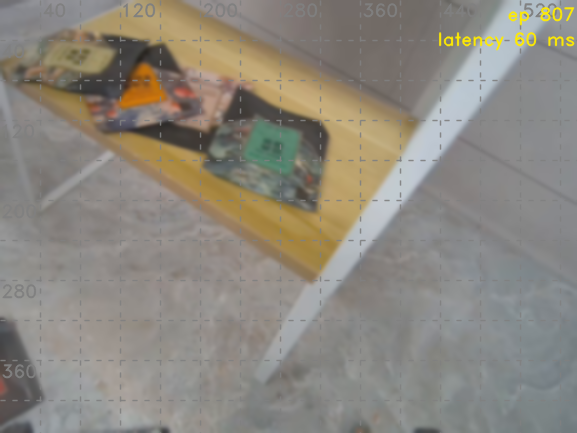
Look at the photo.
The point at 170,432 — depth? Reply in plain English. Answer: Measured from the camera, the point at 170,432 is 30.6 cm away.
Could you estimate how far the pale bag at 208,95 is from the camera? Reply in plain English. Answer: Looking through the camera, the pale bag at 208,95 is about 31.0 cm away.
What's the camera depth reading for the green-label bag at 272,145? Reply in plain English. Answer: The green-label bag at 272,145 lies at roughly 28.8 cm from the camera.
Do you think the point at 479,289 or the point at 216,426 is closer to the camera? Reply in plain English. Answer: Between the point at 479,289 and the point at 216,426, the one more in the foreground is the point at 216,426.
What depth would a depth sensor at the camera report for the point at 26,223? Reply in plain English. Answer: The point at 26,223 is at a depth of 38.1 cm.
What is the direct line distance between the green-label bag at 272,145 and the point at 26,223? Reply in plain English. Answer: Straight-line distance, the green-label bag at 272,145 to the point at 26,223: 29.1 cm.
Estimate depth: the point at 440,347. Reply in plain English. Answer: The point at 440,347 is at a depth of 43.3 cm.
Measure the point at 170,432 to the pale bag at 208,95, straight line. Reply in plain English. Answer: Measured in 3D, the distance from the point at 170,432 to the pale bag at 208,95 is 25.7 cm.
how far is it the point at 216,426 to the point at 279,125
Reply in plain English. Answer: The real-world distance between the point at 216,426 and the point at 279,125 is approximately 23.5 cm.
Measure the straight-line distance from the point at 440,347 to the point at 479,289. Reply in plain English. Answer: Measured point to point, the point at 440,347 and the point at 479,289 are 10.2 cm apart.
